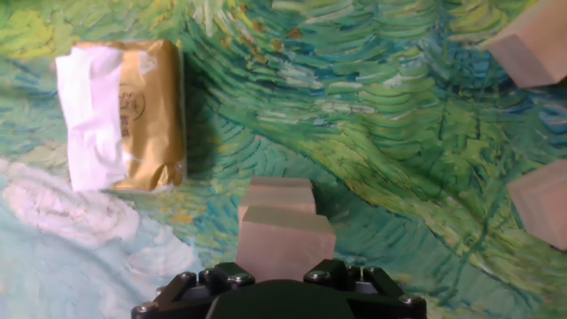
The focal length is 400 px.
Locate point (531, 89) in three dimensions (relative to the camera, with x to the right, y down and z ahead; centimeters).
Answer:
(25.0, -6.7, 41.1)

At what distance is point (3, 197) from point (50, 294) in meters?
0.115

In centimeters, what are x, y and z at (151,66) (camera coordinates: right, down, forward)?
(-11.9, -7.8, 35.4)

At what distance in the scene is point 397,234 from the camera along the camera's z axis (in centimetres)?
42.6

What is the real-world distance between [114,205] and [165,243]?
6.6 cm

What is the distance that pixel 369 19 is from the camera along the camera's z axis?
40.5 centimetres

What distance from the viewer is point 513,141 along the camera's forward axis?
0.417 meters

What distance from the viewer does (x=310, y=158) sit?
419 mm

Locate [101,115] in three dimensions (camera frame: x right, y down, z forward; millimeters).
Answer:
(-163, -35, 355)

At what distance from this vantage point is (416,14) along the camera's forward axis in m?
0.403

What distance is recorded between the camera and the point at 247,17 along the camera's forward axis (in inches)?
15.98

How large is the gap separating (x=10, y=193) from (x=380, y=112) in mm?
397

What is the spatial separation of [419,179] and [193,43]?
0.891 feet

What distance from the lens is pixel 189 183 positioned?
420 mm

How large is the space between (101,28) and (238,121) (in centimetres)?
16.6

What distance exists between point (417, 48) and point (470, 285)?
257mm

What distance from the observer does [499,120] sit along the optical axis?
41.5 cm

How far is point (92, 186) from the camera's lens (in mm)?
367
